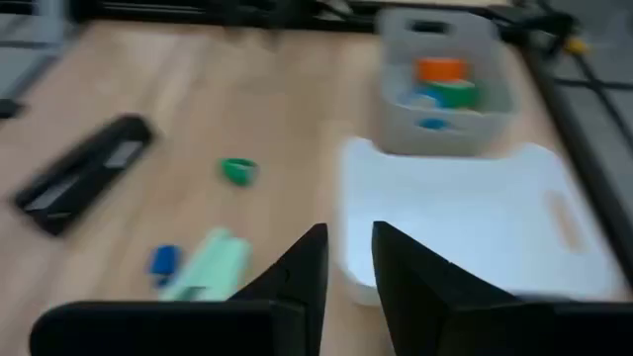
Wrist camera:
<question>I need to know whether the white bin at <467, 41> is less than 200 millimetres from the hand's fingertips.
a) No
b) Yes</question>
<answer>a) No</answer>
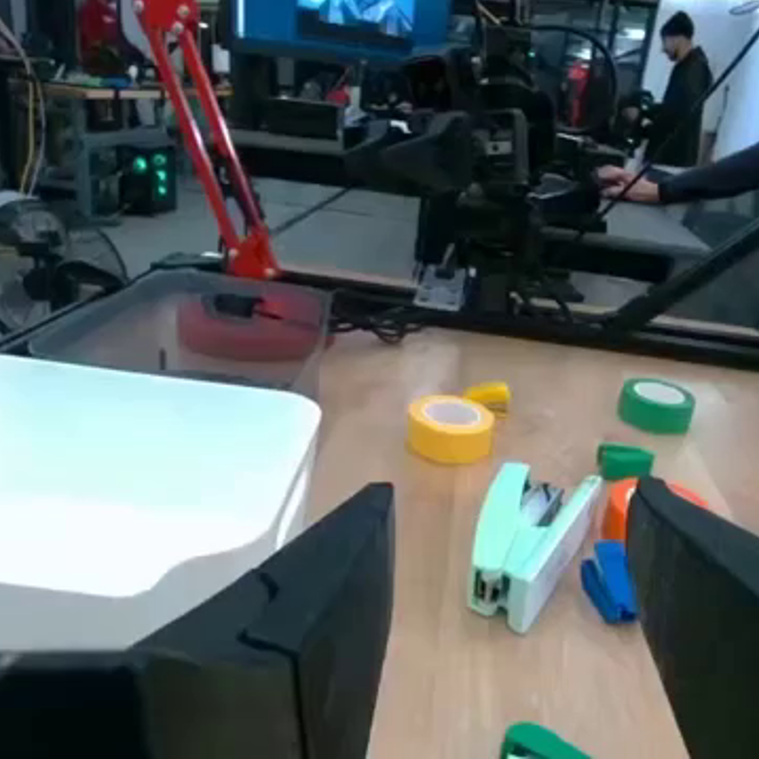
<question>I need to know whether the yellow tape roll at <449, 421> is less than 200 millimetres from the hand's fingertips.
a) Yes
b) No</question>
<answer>b) No</answer>
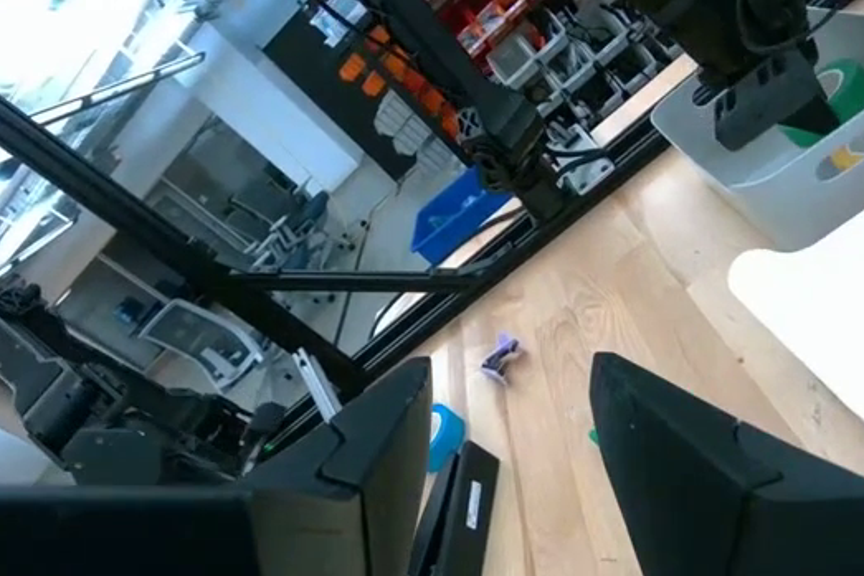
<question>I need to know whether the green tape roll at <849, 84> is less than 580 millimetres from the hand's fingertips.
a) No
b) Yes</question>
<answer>b) Yes</answer>
